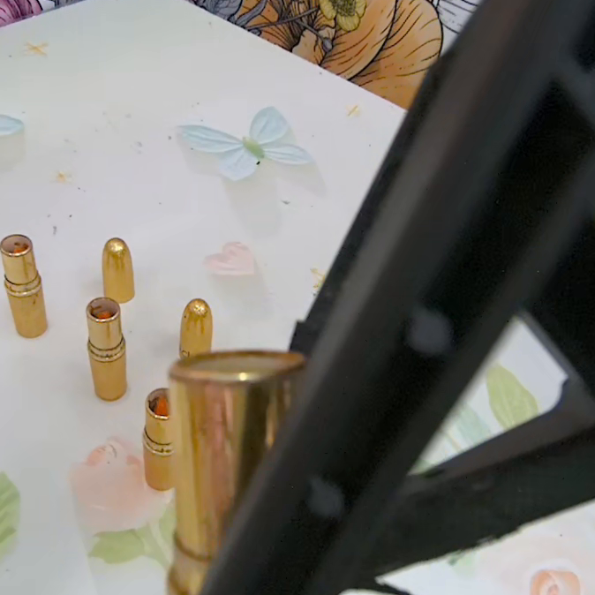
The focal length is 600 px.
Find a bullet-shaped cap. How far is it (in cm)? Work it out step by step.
Position in the image: (119, 262)
Edge pixels: (114, 237), (120, 303)
Size in pixels = √((120 - 114)² + (303 - 237)²) = 66 px
Physical size ≈ 4.0 cm
Distance from the camera = focal length × physical size / size in pixels = 600 × 4.0 / 66 = 36.4 cm
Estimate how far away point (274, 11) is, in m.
0.707
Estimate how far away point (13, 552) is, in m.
0.277
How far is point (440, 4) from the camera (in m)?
0.580
